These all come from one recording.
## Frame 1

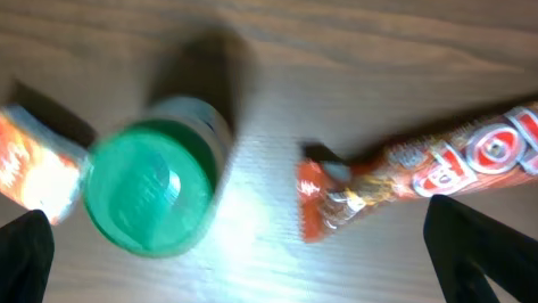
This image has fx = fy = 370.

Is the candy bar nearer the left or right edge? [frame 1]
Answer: Right
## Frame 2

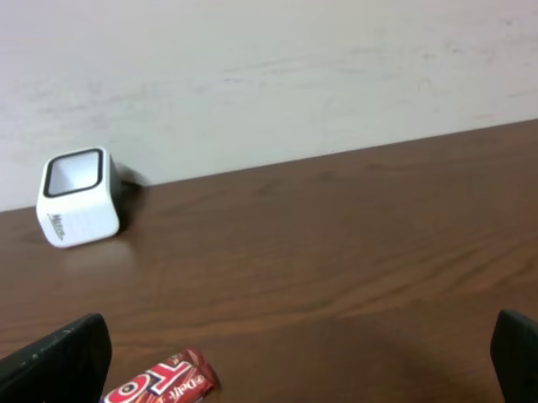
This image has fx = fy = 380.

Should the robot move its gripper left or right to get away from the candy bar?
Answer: Right
